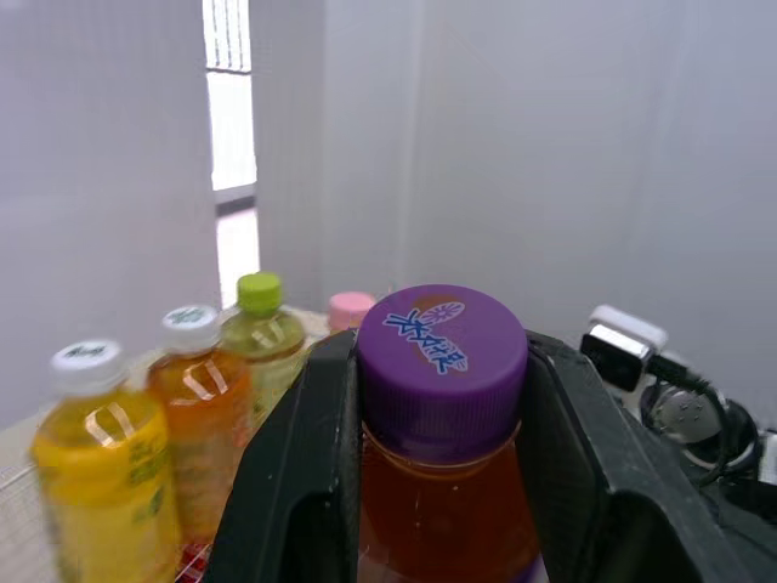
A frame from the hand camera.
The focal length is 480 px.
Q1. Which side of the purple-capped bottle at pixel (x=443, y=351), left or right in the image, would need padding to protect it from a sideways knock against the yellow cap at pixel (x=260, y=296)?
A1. left

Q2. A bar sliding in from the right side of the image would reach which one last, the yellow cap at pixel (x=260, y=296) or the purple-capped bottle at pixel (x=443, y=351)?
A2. the yellow cap

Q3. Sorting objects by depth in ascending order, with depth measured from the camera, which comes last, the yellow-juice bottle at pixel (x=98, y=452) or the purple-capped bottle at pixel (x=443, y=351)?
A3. the yellow-juice bottle

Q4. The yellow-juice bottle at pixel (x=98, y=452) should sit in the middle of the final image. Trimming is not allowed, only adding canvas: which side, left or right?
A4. left

